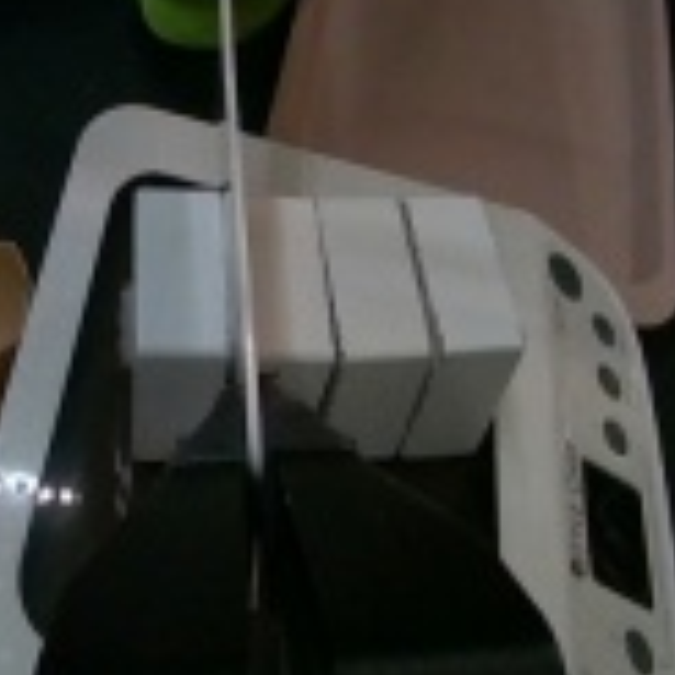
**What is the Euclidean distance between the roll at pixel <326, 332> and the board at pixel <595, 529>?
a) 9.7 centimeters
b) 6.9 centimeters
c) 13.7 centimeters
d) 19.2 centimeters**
a)

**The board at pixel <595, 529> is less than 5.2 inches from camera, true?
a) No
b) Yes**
a)

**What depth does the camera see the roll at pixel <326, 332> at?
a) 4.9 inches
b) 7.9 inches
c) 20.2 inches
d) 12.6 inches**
b)

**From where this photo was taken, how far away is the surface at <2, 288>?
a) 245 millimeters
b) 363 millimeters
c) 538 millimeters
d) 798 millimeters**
a)

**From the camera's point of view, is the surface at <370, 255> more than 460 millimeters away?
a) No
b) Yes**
a)

